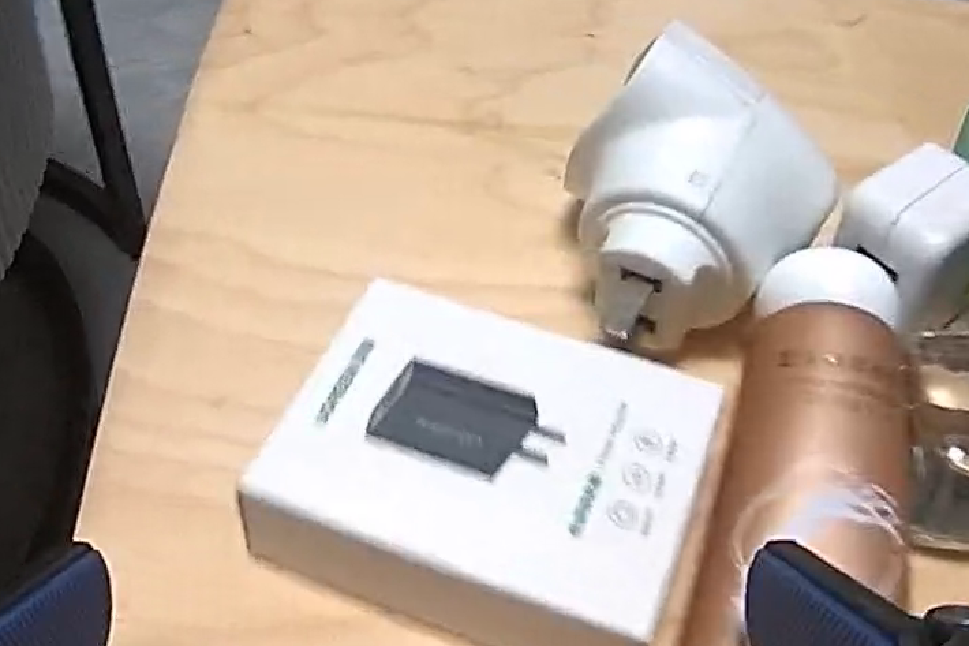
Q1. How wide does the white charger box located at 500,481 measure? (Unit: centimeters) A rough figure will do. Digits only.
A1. 7

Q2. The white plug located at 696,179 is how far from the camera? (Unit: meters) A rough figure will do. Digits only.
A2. 0.21

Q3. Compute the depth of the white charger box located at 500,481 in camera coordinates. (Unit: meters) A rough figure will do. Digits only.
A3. 0.18

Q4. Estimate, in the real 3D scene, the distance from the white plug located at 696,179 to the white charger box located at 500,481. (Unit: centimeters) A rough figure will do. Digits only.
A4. 8

